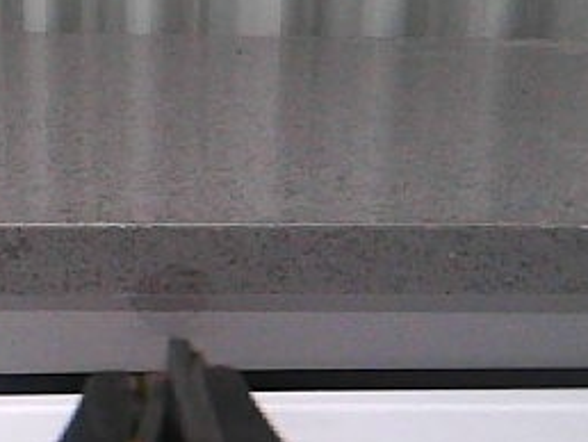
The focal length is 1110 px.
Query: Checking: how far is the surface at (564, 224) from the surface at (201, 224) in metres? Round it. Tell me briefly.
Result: 0.19 m
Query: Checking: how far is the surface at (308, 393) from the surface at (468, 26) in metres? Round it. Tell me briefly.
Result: 0.61 m
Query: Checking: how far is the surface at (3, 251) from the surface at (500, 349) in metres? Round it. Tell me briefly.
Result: 0.27 m
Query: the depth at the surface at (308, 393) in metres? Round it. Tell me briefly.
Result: 0.61 m.
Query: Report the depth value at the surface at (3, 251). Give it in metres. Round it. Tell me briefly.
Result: The camera is 0.55 m from the surface at (3, 251).
